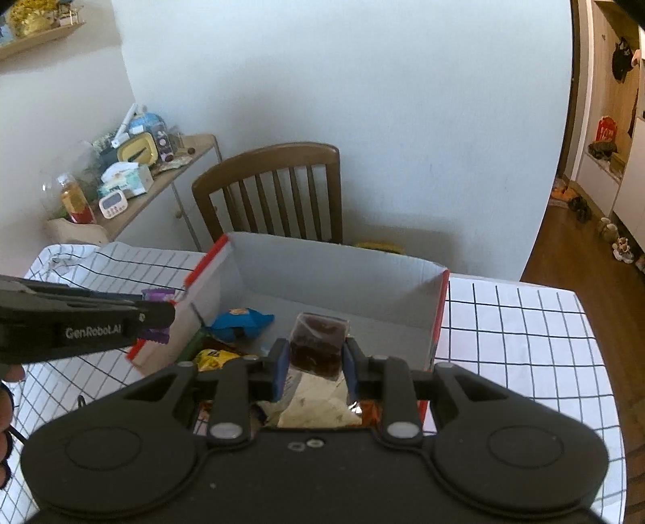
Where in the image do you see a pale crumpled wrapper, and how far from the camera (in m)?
(319,407), 0.230 m

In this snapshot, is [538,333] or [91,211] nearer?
[538,333]

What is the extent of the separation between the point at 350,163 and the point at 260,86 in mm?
418

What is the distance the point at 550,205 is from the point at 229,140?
2337 millimetres

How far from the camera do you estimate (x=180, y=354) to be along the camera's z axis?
31.4 centimetres

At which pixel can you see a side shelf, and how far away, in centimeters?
[161,181], 79.9 centimeters

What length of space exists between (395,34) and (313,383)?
3.016 ft

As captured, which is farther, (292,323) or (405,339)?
(292,323)

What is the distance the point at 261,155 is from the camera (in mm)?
825

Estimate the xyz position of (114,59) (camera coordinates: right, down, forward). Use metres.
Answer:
(-0.788, -0.840, 0.732)

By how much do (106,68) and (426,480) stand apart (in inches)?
52.51

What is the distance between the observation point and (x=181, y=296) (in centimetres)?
31.5

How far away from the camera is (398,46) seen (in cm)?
67.2

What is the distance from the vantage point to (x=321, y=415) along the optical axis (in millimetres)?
228

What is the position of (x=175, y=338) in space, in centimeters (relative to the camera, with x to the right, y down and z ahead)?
(-16.2, 7.3, 31.2)

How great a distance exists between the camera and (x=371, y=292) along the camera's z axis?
1.159ft

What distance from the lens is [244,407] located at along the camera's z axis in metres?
0.07

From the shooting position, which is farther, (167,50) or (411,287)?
(167,50)

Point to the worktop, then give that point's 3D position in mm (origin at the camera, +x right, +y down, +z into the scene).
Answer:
(524, 323), at (286, 67, 338)

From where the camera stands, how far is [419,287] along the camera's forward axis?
0.32 m
